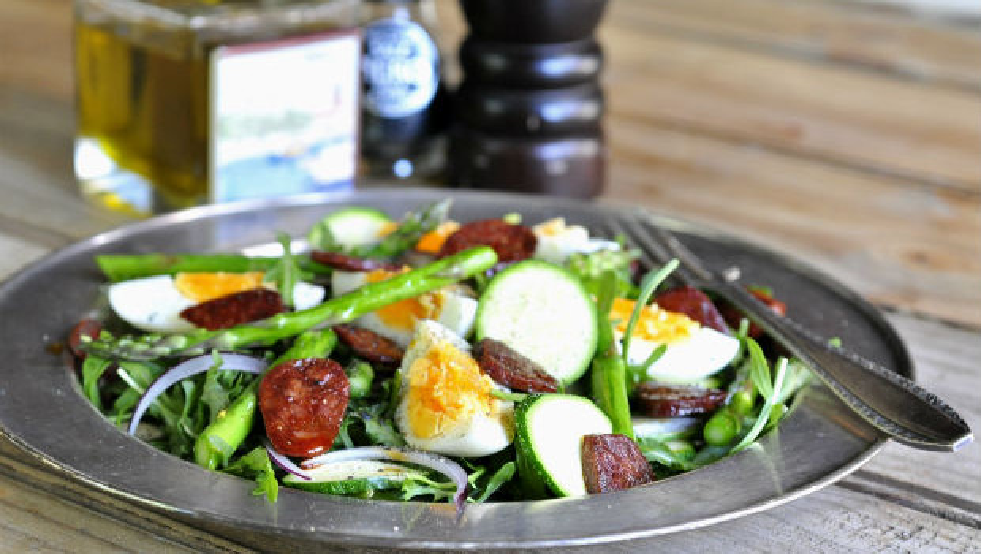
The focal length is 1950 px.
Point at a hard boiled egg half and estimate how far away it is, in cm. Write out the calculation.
Position in the image: (187, 293)
Edges: (109, 304), (321, 287)
Span in pixels = √((321 - 109)² + (304 - 287)²) = 213 px
Actual span ≈ 6.2 cm
Depth = focal length × actual span / span in pixels = 1950 × 6.2 / 213 = 56.8 cm
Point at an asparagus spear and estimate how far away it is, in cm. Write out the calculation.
Position in the image: (304, 317)
Edges: (89, 352), (494, 263)
Span in pixels = √((494 - 89)² + (352 - 263)²) = 415 px
Actual span ≈ 11.3 cm
Depth = focal length × actual span / span in pixels = 1950 × 11.3 / 415 = 53.1 cm
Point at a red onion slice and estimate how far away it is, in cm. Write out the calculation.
Position in the image: (402, 458)
Edges: (303, 461), (465, 477)
Span in pixels = √((465 - 303)² + (477 - 461)²) = 163 px
Actual span ≈ 4.1 cm
Depth = focal length × actual span / span in pixels = 1950 × 4.1 / 163 = 49.0 cm
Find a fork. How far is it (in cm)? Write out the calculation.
Position in the image: (814, 350)
Edges: (611, 220), (965, 445)
Span in pixels = √((965 - 611)² + (445 - 220)²) = 419 px
Actual span ≈ 11.2 cm
Depth = focal length × actual span / span in pixels = 1950 × 11.2 / 419 = 52.1 cm
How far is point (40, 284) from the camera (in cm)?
57.4
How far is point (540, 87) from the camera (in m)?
0.721
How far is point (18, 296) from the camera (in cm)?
56.3
